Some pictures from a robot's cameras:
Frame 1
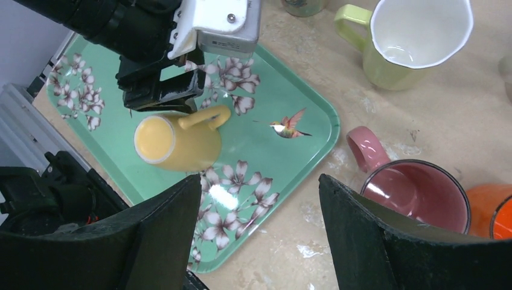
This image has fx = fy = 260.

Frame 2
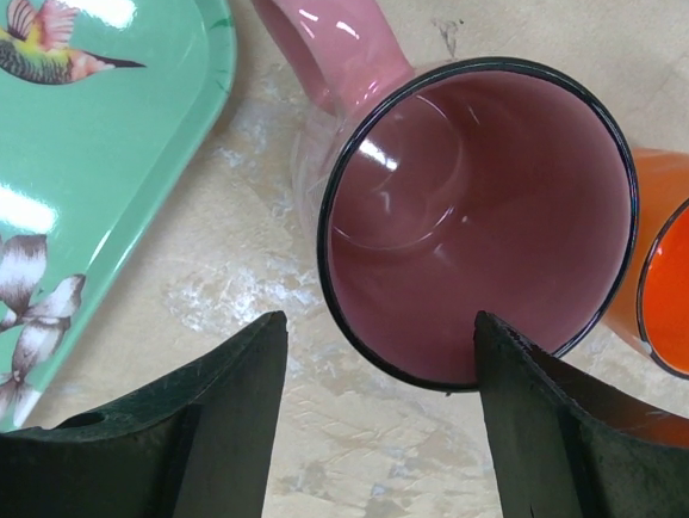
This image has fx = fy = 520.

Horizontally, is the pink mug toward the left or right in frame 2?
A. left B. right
B
